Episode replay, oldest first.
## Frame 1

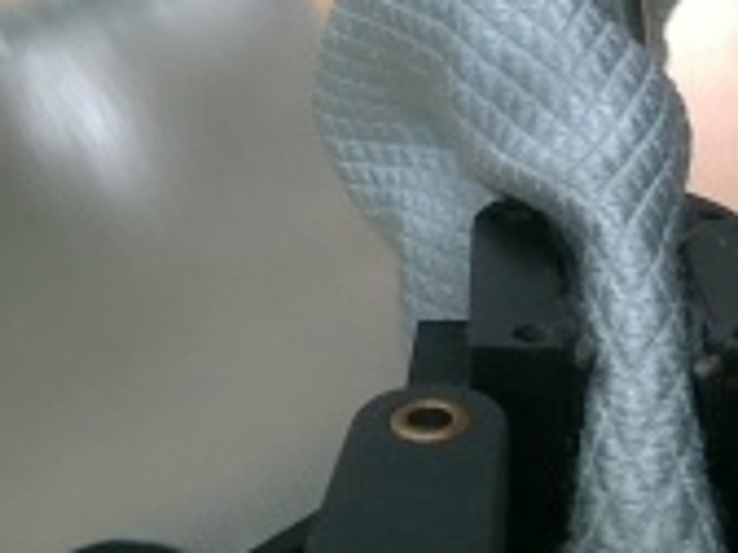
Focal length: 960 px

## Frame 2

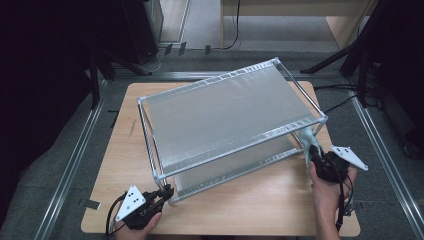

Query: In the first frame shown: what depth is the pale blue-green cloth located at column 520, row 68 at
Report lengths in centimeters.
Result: 9.7
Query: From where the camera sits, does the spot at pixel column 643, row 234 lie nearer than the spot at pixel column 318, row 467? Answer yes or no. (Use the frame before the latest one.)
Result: yes
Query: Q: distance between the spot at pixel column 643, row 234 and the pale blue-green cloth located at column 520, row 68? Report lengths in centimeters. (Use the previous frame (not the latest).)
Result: 2.2
